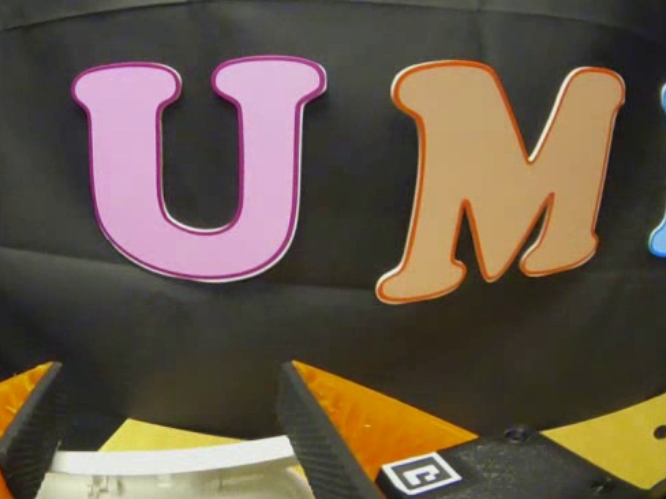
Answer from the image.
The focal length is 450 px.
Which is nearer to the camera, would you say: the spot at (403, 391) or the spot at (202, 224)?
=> spot at (202, 224)
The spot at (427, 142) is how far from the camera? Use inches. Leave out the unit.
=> 17.0
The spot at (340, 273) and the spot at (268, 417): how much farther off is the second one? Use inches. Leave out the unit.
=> 3.6
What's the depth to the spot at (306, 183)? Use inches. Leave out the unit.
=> 18.5
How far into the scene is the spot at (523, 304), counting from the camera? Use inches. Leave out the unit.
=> 21.0
